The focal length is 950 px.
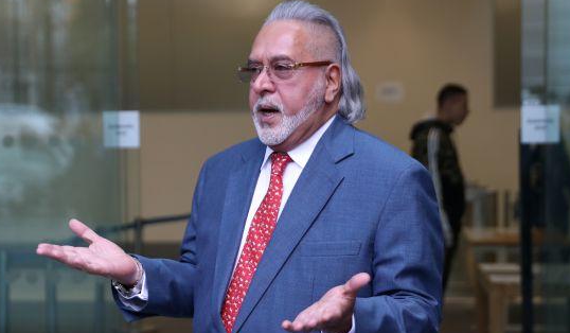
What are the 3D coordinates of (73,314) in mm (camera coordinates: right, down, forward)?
(-969, 678, 4350)

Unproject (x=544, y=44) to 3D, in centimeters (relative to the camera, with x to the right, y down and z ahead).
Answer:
(114, -54, 420)

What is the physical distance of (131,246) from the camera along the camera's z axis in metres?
4.57

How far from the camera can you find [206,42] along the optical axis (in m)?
8.72

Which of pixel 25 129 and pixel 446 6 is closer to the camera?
pixel 25 129

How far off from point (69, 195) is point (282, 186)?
2450 millimetres

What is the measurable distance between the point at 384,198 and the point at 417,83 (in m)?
7.19

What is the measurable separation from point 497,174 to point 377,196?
7281 mm

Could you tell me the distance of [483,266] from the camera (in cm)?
601

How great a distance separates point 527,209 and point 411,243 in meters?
2.57

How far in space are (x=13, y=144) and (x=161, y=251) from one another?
491cm

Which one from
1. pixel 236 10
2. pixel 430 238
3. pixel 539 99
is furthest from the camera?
pixel 236 10

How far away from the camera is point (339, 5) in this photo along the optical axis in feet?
29.4

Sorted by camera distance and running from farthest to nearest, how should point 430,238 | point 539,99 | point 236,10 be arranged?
point 236,10
point 539,99
point 430,238

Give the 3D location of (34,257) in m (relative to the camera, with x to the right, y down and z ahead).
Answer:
(-1.14, 0.41, 4.33)

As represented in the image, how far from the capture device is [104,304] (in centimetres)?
432

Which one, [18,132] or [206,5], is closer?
[18,132]

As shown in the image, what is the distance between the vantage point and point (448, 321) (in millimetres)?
7726

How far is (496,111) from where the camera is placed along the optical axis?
29.5ft

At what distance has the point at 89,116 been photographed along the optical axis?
170 inches

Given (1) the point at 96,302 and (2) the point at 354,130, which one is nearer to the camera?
(2) the point at 354,130

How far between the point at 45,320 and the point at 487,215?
4960 millimetres

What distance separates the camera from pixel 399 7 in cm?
897
